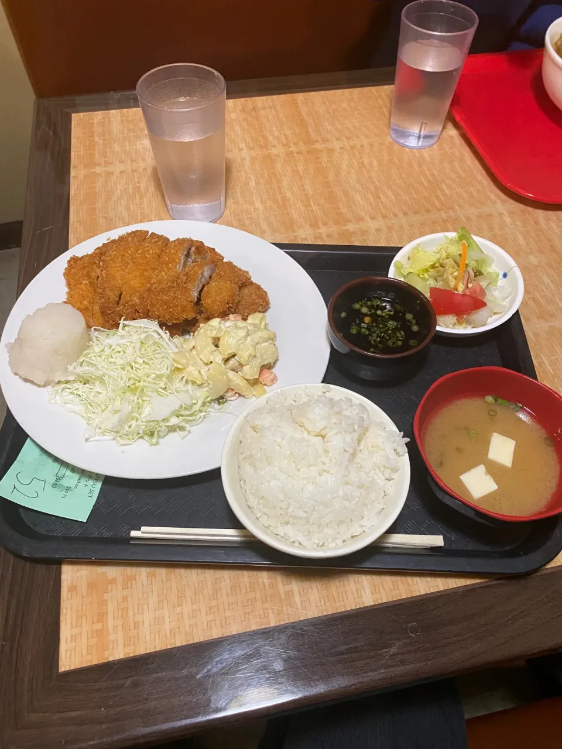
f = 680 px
Please tell me the depth of the wooden chopstick at 247,537 as seen from the camera. Use a full sentence.
From where the picture was taken, the wooden chopstick at 247,537 is about 44.1 cm away.
Report the longest visible dimension of the drinking glass of water at 187,136. Use a full sentence.
The overall length of the drinking glass of water at 187,136 works out to 13.4 cm.
The wooden chopstick at 247,537 — how long is it? Use a full sentence.
The length of the wooden chopstick at 247,537 is about 20.0 cm.
real length of the breaded pork cutlet at 159,282? Use a full sentence.
Based on the photo, the length of the breaded pork cutlet at 159,282 is estimated at 15.8 cm.
Check whether the width of the bowl of white rice at 315,471 is under 6.5 cm. Return a boolean.
False
For this photo, is the breaded pork cutlet at 159,282 or the bowl of white rice at 315,471 closer to the camera? Use a full sentence.
In this photo, of the breaded pork cutlet at 159,282 and the bowl of white rice at 315,471, the one closer to the camera is the bowl of white rice.
Measured side to side, is the drinking glass of water at 187,136 larger than 10 cm? Return a boolean.
False
